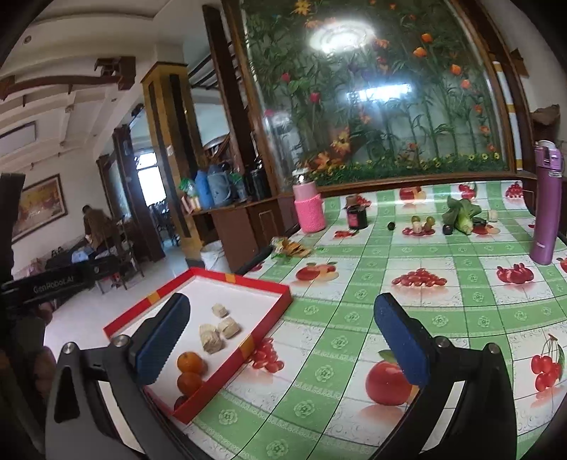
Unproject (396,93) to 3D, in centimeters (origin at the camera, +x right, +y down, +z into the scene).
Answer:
(73.0, -88.6, 103.2)

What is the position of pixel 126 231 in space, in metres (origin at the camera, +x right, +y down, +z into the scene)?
(-2.575, -0.033, 2.988)

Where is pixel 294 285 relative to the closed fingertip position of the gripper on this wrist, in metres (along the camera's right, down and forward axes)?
(0.023, 0.060, 0.265)

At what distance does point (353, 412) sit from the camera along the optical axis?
0.145 meters

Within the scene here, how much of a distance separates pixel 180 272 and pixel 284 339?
2.708 meters

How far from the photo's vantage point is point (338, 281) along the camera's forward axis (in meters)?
0.367

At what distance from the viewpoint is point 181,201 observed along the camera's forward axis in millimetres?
2020

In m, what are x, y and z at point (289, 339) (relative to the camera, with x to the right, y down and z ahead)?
(0.011, 0.141, 0.267)

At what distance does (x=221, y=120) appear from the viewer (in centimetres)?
439.3

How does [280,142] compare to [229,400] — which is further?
[280,142]

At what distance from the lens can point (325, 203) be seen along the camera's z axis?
2.516 feet

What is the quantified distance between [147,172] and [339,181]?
4.404m

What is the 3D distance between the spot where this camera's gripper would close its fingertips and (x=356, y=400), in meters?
0.147

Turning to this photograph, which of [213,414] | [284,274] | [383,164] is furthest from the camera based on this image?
[383,164]

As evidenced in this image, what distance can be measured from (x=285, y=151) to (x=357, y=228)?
1176 millimetres

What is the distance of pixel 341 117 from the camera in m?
1.262

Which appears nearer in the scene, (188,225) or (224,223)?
(224,223)

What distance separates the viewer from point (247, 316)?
1.067 ft

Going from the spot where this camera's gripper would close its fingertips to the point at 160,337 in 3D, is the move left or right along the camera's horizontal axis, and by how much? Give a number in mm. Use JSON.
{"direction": "left", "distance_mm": 51}

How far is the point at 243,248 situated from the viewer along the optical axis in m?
1.804

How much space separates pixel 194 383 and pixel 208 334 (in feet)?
0.264

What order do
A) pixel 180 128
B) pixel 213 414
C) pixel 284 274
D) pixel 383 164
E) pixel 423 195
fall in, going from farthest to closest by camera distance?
pixel 180 128
pixel 383 164
pixel 423 195
pixel 284 274
pixel 213 414

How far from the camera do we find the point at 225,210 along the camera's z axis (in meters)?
1.723

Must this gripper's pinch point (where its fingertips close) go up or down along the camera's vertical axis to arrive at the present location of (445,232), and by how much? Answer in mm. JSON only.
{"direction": "up", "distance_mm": 39}

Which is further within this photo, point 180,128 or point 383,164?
point 180,128

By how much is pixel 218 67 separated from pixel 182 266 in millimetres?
2441

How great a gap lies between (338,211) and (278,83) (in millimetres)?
1238
